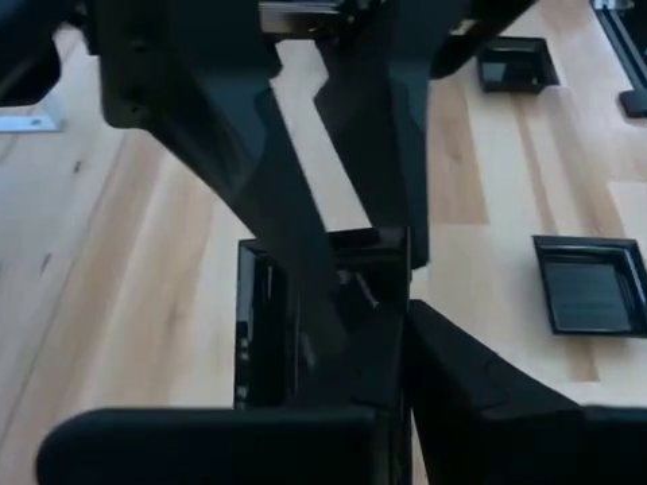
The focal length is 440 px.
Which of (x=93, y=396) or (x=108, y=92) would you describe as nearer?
(x=108, y=92)

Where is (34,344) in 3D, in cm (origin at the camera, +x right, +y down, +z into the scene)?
(-15.5, 5.5, 24.8)

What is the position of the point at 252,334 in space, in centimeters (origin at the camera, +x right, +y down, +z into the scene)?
(-1.9, 2.6, 12.4)

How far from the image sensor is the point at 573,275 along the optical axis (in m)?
0.243

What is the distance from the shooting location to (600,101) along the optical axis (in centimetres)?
32.9

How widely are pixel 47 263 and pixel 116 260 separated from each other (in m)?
0.041

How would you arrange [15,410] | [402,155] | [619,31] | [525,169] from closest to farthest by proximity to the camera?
1. [402,155]
2. [15,410]
3. [525,169]
4. [619,31]

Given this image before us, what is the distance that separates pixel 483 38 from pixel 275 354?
141 mm

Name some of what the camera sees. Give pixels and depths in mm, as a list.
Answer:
- small square black plate (596, 293): 237 mm

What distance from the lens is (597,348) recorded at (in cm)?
22.3

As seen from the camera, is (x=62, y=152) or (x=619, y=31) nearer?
(x=62, y=152)

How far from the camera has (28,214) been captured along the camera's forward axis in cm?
29.8

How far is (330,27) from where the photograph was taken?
13.2 cm

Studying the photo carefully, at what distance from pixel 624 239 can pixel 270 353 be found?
9.78 inches

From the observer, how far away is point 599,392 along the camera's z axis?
21.1 cm

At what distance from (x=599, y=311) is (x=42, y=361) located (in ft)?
0.995

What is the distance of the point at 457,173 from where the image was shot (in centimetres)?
29.7

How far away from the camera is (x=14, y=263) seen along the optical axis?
278 mm
